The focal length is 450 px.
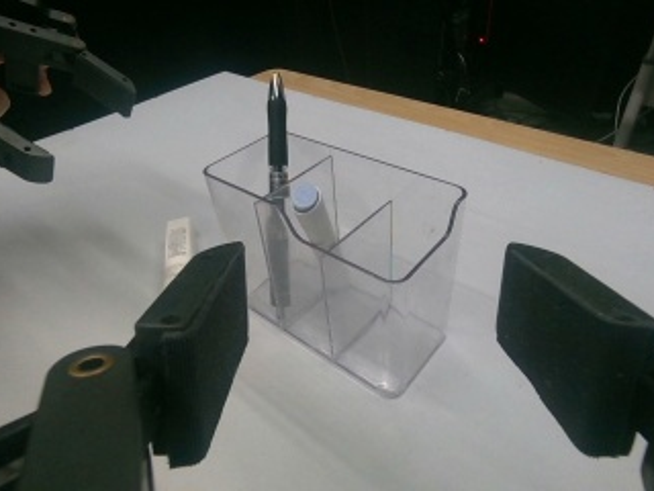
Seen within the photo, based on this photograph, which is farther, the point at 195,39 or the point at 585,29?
the point at 585,29

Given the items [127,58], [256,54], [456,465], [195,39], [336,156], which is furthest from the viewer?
[256,54]

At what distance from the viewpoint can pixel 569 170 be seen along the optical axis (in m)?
0.404

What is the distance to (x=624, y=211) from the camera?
353 millimetres

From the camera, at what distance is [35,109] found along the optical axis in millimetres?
919

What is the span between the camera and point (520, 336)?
0.303 ft

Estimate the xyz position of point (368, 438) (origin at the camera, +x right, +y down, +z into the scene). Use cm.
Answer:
(2.1, 9.7, 22.3)

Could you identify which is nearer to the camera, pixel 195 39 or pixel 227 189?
pixel 227 189

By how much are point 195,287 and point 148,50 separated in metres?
1.208

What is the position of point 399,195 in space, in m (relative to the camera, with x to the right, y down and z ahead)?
(0.039, -0.027, 0.237)

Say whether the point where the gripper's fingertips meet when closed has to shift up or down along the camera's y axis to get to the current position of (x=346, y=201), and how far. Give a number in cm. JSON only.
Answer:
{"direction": "up", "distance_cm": 3.3}

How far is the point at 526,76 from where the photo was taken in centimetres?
188.9

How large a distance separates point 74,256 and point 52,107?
2.504ft

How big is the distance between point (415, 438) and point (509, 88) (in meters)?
2.083

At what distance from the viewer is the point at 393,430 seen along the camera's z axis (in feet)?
0.739

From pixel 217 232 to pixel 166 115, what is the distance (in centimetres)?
28.8

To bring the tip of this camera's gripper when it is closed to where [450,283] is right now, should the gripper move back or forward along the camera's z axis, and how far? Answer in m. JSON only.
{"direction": "forward", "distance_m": 0.120}

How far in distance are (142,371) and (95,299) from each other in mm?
284

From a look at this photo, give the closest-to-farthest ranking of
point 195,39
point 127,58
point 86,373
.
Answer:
point 86,373, point 127,58, point 195,39

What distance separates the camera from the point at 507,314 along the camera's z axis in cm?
9.7

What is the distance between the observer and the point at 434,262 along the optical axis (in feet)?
0.664

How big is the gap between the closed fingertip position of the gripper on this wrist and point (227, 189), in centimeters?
13.7

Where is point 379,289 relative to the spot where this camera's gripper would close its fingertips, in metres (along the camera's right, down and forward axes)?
(0.014, 0.012, 0.079)

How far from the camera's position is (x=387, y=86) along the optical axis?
1.687 meters

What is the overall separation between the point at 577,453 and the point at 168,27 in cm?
123.2

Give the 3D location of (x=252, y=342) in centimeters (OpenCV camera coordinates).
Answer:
(-4.6, 6.0, 27.6)
